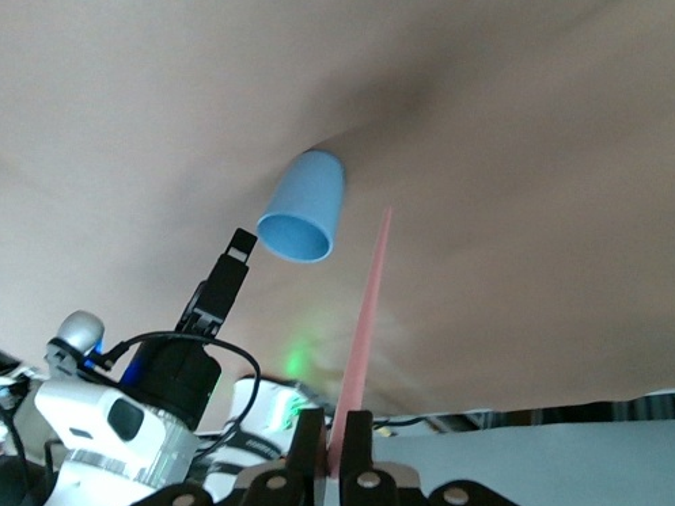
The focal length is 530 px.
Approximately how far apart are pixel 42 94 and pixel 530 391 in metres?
0.829

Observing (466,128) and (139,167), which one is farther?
(139,167)

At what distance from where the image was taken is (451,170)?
54.2cm

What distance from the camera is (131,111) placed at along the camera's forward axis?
23.18 inches

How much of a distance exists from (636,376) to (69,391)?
75.1cm

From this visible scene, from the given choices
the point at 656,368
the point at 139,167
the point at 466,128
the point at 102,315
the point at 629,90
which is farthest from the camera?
the point at 102,315

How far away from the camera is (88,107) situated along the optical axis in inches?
23.68

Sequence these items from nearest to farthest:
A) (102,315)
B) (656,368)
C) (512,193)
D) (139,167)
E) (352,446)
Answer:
(352,446)
(512,193)
(139,167)
(656,368)
(102,315)

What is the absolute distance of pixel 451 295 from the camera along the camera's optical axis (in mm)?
716

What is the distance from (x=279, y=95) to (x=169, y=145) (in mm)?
170

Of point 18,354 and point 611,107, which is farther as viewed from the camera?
point 18,354

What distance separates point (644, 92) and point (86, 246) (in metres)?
0.788

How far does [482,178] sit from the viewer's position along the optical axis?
0.539 m

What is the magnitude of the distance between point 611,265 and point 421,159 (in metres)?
0.263

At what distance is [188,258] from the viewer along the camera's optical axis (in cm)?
80.4

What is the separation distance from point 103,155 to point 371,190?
335 mm

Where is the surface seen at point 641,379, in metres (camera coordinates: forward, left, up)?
(0.770, -0.463, -0.193)

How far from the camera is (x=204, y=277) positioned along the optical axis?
834 millimetres

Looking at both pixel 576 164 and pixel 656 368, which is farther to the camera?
pixel 656 368

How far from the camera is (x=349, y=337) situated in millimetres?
879

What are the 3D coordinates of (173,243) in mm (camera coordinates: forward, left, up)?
(778, 237, 14)

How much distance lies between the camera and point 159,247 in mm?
798

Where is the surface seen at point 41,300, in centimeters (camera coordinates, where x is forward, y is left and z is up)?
(106.1, 57.7, -9.2)
